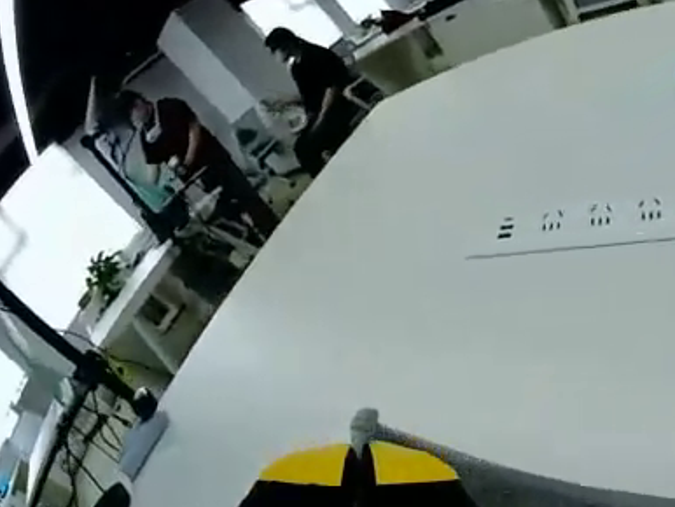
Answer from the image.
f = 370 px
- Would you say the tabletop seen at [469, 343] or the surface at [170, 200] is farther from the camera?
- the surface at [170, 200]
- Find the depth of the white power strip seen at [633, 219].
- ~0.20m
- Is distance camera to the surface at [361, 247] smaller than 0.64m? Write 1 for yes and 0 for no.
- 1
